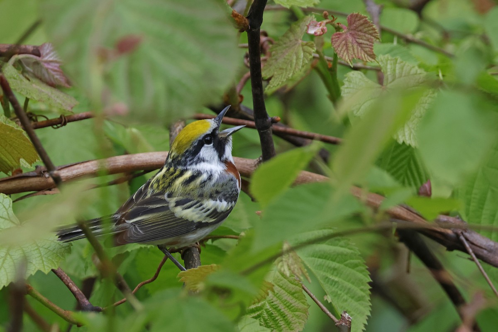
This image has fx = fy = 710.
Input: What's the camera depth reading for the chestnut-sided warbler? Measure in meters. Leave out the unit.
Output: 0.396
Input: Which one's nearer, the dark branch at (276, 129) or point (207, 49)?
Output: point (207, 49)
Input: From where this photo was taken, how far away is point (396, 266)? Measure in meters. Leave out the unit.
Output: 0.494
